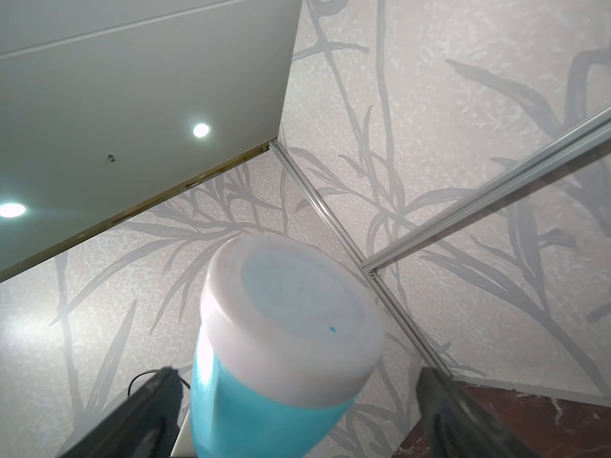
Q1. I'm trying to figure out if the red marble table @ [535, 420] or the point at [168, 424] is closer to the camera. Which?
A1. point at [168, 424]

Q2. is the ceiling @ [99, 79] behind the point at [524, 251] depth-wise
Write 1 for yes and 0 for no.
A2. 1

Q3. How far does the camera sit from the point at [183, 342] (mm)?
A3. 708

